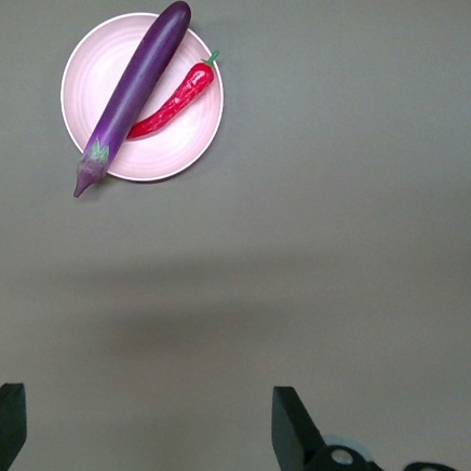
The side-to-side move that centers the gripper on the red chili pepper near column 201, row 75 is 4 centimeters right.
As far as I can tell, the red chili pepper near column 201, row 75 is 49 centimeters from the camera.
Right now, the purple eggplant near column 156, row 50 is 41 centimeters from the gripper tips.
